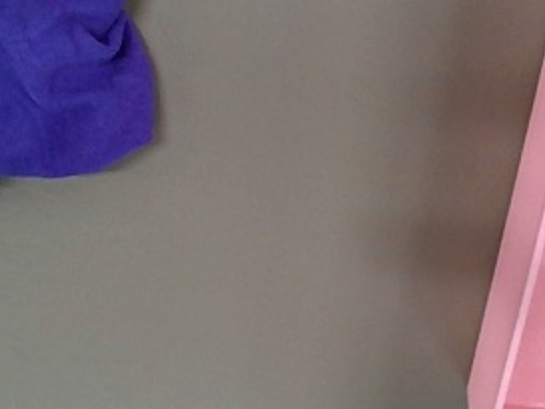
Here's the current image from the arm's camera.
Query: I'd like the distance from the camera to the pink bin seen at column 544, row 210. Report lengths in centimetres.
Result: 36.0 centimetres
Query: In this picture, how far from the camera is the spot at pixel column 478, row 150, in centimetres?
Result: 45.1 centimetres
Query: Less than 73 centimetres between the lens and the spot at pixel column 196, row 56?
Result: yes
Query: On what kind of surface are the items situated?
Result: A plain grey-brown surface
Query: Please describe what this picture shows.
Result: The picture shows part of a purple cloth at the upper left and part of a pink, straight-edged object at the right, with a plain grey-brown surface between them.
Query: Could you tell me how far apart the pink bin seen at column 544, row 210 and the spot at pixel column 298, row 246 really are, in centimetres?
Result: 17.2 centimetres
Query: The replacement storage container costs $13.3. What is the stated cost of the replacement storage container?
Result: $13.3
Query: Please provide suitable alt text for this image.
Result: A purple cloth and the edge of a pink object on a plain grey surface.
